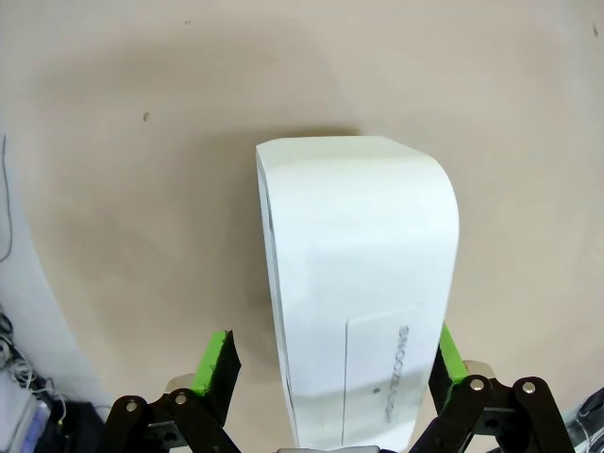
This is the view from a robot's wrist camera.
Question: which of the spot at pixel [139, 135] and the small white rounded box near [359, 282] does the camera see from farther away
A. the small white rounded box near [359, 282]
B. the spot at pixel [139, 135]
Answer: B. the spot at pixel [139, 135]

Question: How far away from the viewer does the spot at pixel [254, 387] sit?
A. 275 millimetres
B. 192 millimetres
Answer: B. 192 millimetres

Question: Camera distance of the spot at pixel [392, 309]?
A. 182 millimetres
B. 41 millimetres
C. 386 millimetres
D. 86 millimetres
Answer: D. 86 millimetres

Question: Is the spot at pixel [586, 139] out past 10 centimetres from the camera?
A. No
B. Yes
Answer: B. Yes

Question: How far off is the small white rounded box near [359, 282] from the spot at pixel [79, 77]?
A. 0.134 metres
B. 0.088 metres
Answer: A. 0.134 metres

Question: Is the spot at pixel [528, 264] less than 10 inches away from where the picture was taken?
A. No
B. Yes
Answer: B. Yes

